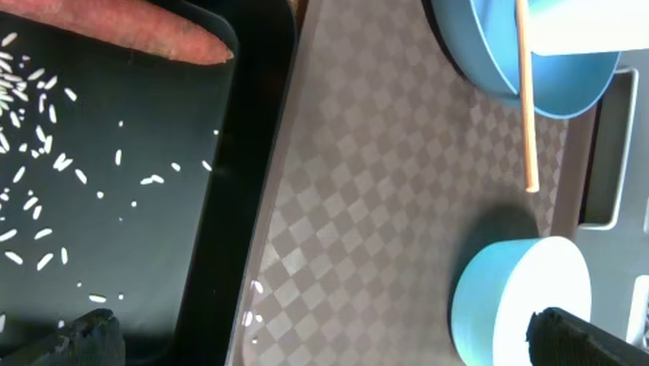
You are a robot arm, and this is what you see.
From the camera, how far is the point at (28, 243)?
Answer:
16.6 centimetres
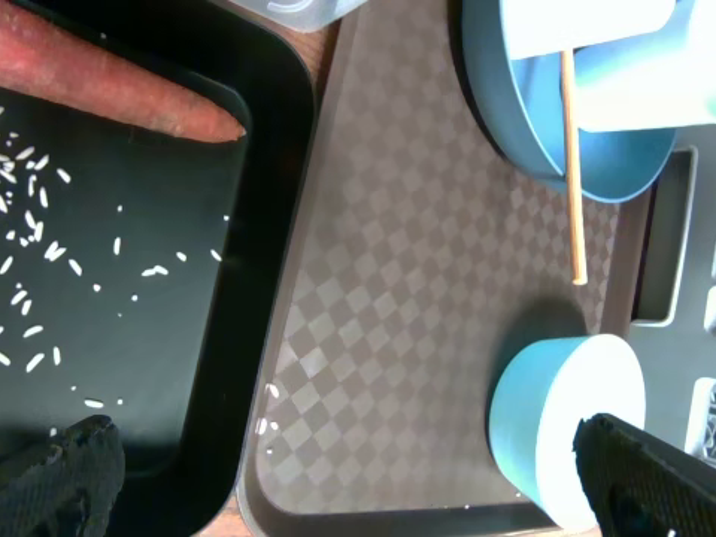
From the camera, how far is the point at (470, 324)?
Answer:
29.6 centimetres
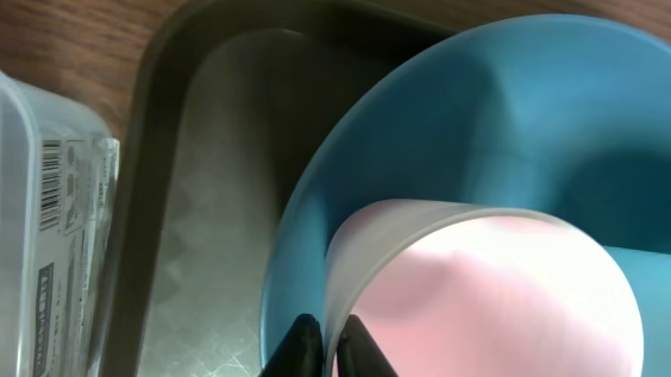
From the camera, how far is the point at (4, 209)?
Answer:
7.7 centimetres
